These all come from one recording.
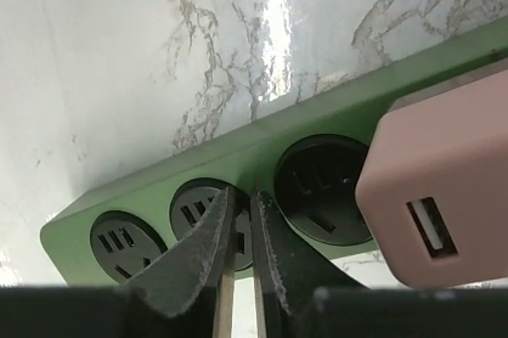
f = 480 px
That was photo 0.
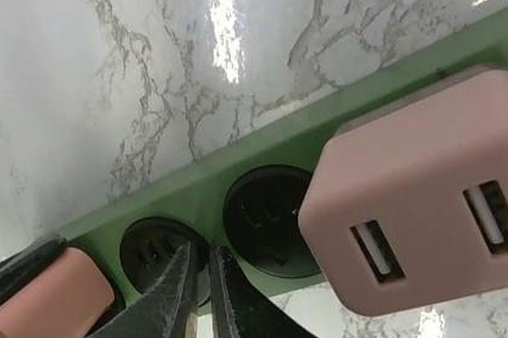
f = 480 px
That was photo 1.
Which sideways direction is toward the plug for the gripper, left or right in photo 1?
right
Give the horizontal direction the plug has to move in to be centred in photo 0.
left
